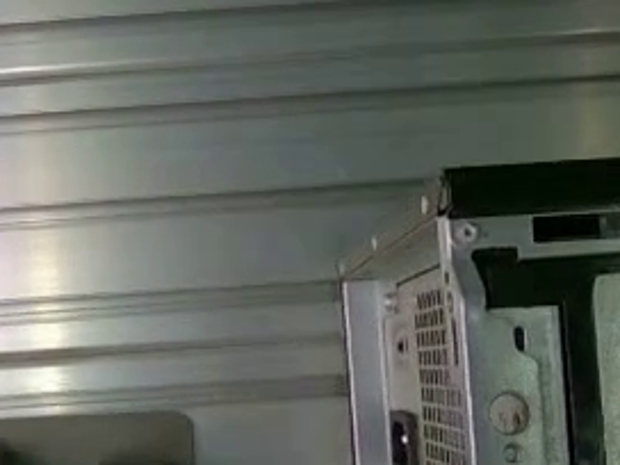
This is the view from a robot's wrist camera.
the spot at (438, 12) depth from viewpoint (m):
0.404
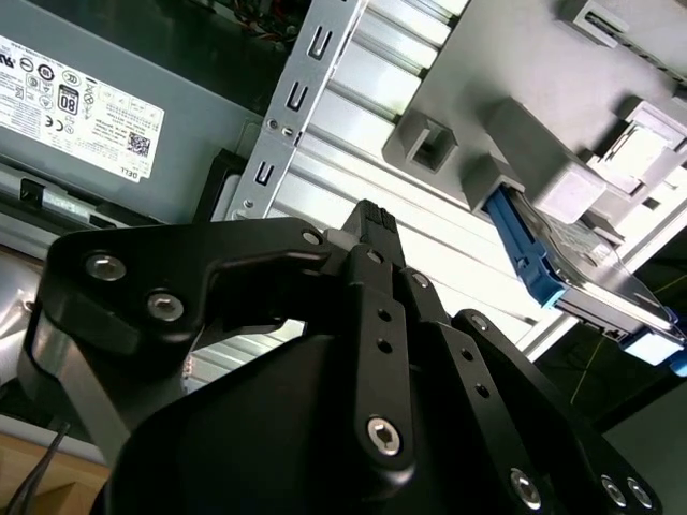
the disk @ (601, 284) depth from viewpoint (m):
0.248
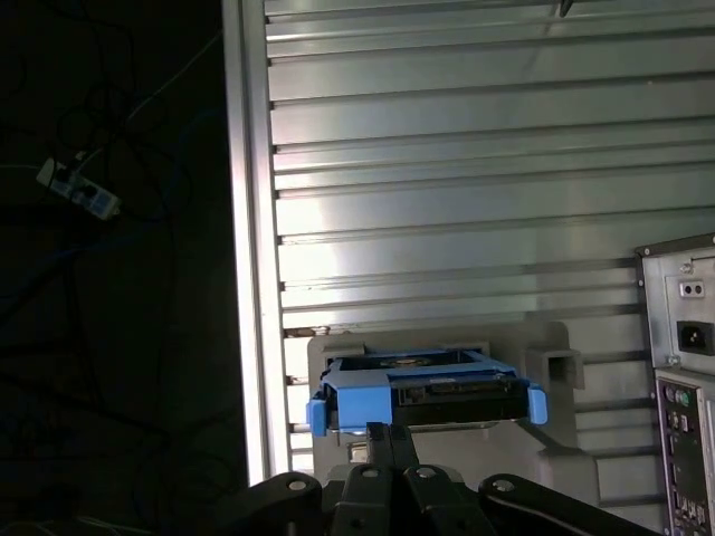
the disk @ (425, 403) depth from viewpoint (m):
0.218
